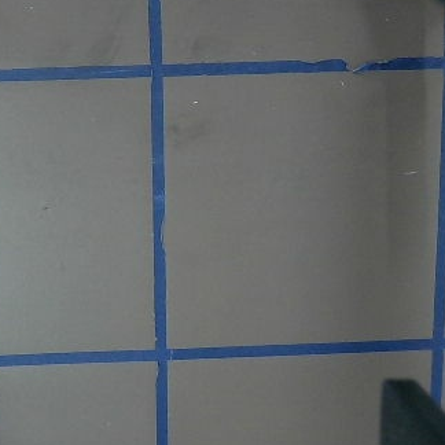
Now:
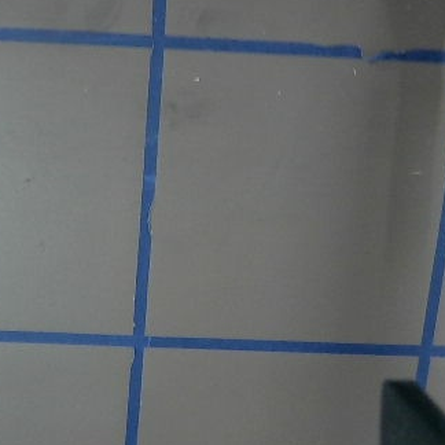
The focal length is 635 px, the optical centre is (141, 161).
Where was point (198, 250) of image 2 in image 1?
[211, 263]
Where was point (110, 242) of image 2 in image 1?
[127, 261]
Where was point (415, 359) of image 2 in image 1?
[429, 352]
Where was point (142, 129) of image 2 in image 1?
[148, 153]
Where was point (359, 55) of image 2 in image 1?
[345, 68]
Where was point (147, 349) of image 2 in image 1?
[170, 362]
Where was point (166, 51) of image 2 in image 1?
[165, 78]
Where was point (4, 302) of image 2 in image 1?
[31, 327]
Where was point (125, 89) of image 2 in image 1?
[130, 117]
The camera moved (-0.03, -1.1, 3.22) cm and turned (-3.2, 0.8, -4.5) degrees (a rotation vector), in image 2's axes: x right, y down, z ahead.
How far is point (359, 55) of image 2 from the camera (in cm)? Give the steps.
Match in image 1: (345, 68)
Lens distortion: small
Corrected for the turn = (345, 68) rotated by (3.2, -0.8, 4.5) degrees = (345, 48)
Disparity in x = 345 − 359 = -14 px
Pixels from centre = 345 − 141 = 204 px
Depth = (focal length × move right − pixels from centre × move ahead) / disparity = (635 × (-0.03) − 204 × 3.22) / (-14) = (-19.05 − 656.88) / (-14) = -675.93 / (-14) = 48.3 cm
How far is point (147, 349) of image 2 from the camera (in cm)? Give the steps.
Match in image 1: (170, 362)
Lens distortion: small
Corrected for the turn = (170, 362) rotated by (3.2, -0.8, 4.5) degrees = (147, 325)
Disparity in y = 325 − 349 = -24 px
Pixels from centre = 325 − 161 = 164 px
Depth = (focal length × move down − pixels from centre × move ahead) / disparity = (635 × (-1.1) − 164 × 3.22) / (-24) = (-698.5 − 528.08) / (-24) = -1226.58 / (-24) = 51.1 cm
